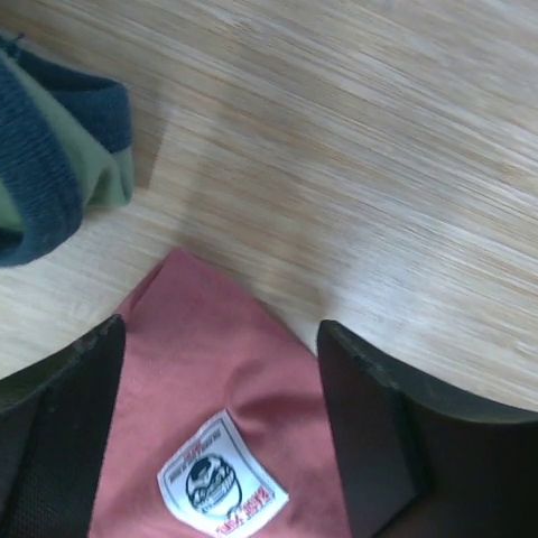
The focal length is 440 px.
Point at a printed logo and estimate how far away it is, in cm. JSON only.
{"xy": [214, 487], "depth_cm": 16.6}
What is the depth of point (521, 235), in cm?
14.5
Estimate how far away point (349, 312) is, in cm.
15.6
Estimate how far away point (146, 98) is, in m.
0.134
